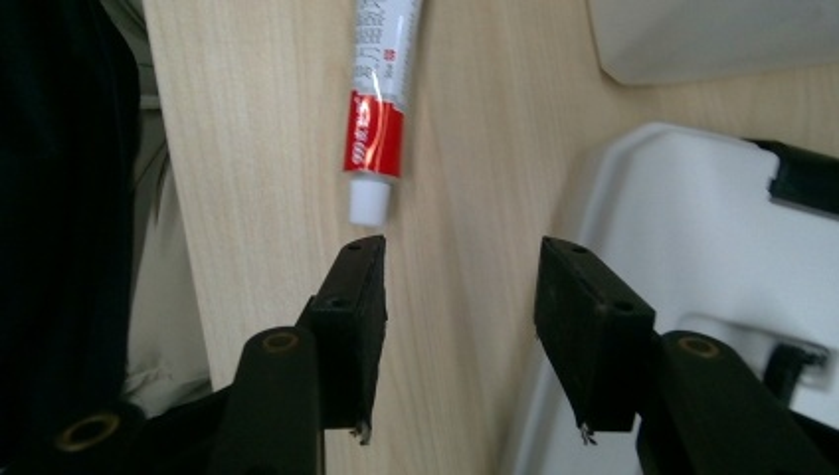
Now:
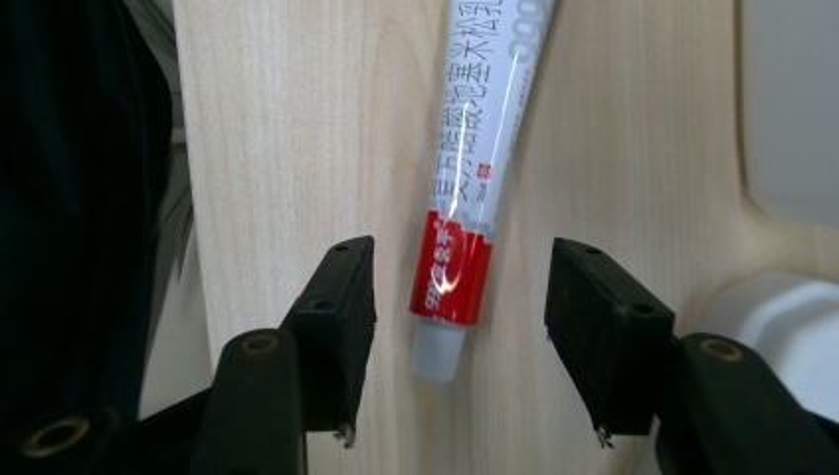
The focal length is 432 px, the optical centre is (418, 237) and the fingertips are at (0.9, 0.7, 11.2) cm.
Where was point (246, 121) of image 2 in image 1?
[202, 44]
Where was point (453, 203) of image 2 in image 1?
[368, 82]
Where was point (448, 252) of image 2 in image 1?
[367, 119]
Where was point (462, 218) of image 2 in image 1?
[375, 92]
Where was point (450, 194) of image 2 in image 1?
[365, 76]
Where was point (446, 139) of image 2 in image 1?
[359, 35]
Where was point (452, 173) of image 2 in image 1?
[365, 60]
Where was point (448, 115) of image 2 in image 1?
[359, 18]
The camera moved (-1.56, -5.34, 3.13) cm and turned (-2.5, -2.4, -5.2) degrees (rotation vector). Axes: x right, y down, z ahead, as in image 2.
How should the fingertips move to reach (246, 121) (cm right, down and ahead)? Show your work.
Same point in image 1: (202, 44)
Lens distortion: small
Without the rotation = (202, 44) rotated by (2.5, 2.4, 5.2) degrees = (239, 7)
Disparity in y = 7 − 121 = -114 px
Pixels from centre = 7 − 237 = -230 px
Depth = (focal length × move down − pixels from centre × move ahead) ÷ disparity = (432 × (-5.34) − (-230) × 3.13) ÷ (-114) = (-2306.88 − (-719.9)) ÷ (-114) = -1586.98 ÷ (-114) = 13.9 cm
Right of the camera = (x − centre x) × depth ÷ focal length = (246 − 418) × 13.9 ÷ 432 = -5.5 cm
Down from the camera = (y − centre y) × depth ÷ focal length = (121 − 237) × 13.9 ÷ 432 = -3.7 cm
Offset = (right, down, depth) − fingertips = (-5.5, -3.7, 13.9) − (0.9, 0.7, 11.2) = (-6.4, -4.4, 2.7) cm
Between the fingers? no
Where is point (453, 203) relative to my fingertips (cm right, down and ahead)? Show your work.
Same point in image 1: (368, 82)
Lens distortion: small
Without the rotation = (368, 82) rotated by (2.5, 2.4, 5.2) degrees = (401, 58)
Disparity in y = 58 − 203 = -145 px
Pixels from centre = 58 − 237 = -179 px
Depth = (focal length × move down − pixels from centre × move ahead) ÷ disparity = (432 × (-5.34) − (-179) × 3.13) ÷ (-145) = (-2306.88 − (-560.27)) ÷ (-145) = -1746.61 ÷ (-145) = 12.0 cm
Right of the camera = (x − centre x) × depth ÷ focal length = (453 − 418) × 12.0 ÷ 432 = 1.0 cm
Down from the camera = (y − centre y) × depth ÷ focal length = (203 − 237) × 12.0 ÷ 432 = -0.9 cm
Offset = (right, down, depth) − fingertips = (1.0, -0.9, 12.0) − (0.9, 0.7, 11.2) = (0.1, -1.6, 0.8) cm
Between the fingers? maybe
